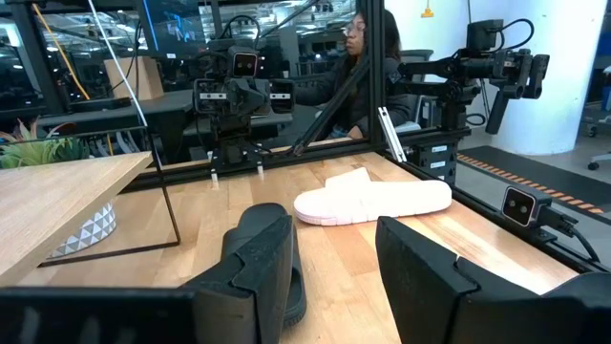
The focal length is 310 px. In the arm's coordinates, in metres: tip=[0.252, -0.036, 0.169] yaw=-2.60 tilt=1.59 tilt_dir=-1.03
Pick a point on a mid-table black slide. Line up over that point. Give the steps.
Mid-table black slide: at (262, 214)
Spot straight below the gripper: below the image
Offset right in the image ~ -0.094 m
Offset up in the image ~ 0.315 m
Image right, in the arm's axes = (cos(yaw), sin(yaw)) = (cos(-2.60), sin(-2.60)) = (-0.857, -0.516)
Image up, in the arm's axes = (-sin(yaw), cos(yaw)) = (0.516, -0.857)
Move = offset right * image right + offset up * image up = -0.094 * (-0.857, -0.516) + 0.315 * (0.516, -0.857) = (0.243, -0.221) m
New position = tip + move = (0.252, -0.036) + (0.243, -0.221) = (0.495, -0.257) m
Length of the move = sqrt(0.243**2 + (-0.221)**2) = 0.328 m
Lined up before moving (within 0.02 m)? 0.328 >= 0.02, so no
